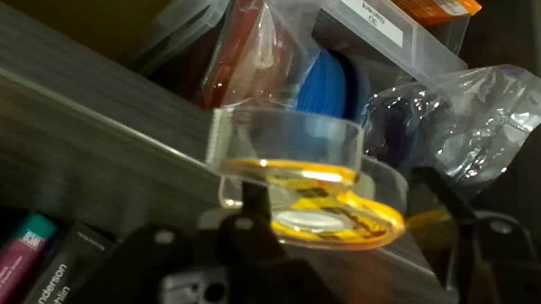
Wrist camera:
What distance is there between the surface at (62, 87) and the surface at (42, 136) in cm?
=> approx. 4.4 centimeters
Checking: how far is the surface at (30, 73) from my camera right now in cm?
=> approx. 17.6 centimeters
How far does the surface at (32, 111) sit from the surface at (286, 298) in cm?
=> approx. 14.5 centimeters
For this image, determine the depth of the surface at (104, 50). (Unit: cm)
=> approx. 39.1 centimeters
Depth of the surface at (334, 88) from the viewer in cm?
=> approx. 46.5 centimeters
